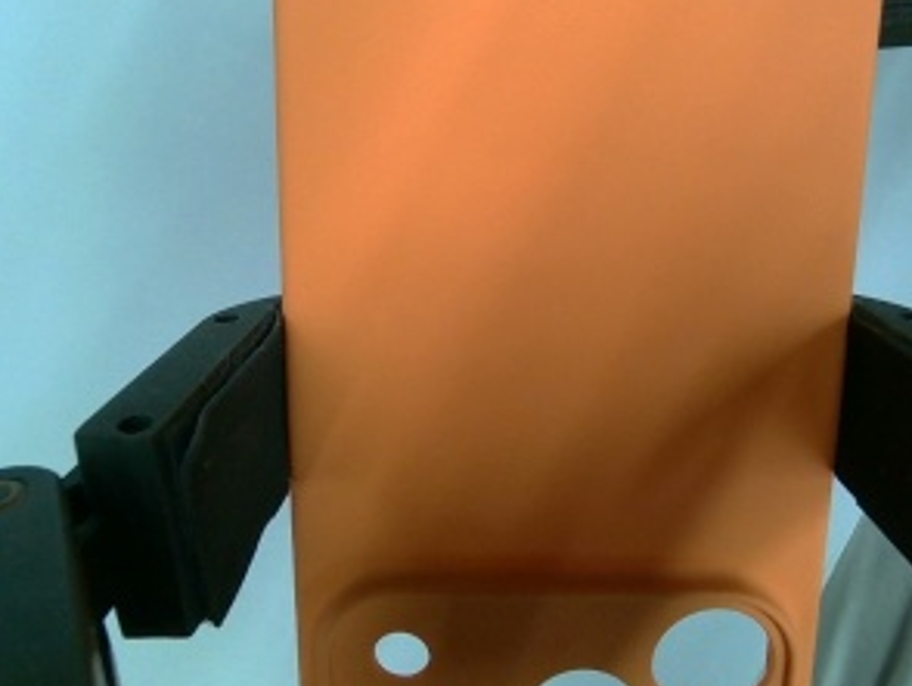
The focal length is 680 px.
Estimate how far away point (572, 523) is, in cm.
8.5
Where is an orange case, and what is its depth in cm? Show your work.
Location: (575, 125)
Edge pixels: (290, 335), (842, 335)
Size in the image = 842 − 290 = 552 px
True size ≈ 6.7 cm
Depth = focal length × true size ÷ size in the image = 680 × 6.7 ÷ 552 = 8.3 cm
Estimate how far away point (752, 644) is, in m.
0.227
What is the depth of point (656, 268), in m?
0.080
